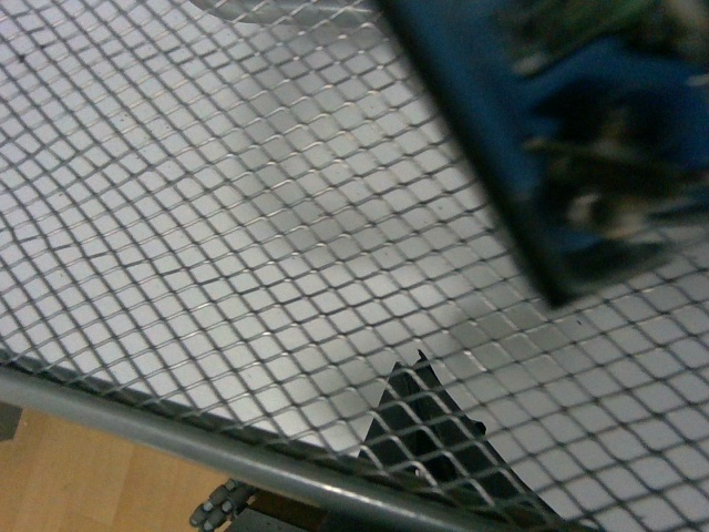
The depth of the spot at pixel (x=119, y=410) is 3.0 inches.
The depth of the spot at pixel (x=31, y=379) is 3.2 inches.
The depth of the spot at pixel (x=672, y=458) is 4.8 inches.
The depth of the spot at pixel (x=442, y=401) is 3.2 inches.
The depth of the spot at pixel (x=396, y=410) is 3.2 inches.
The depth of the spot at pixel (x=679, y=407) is 4.7 inches.
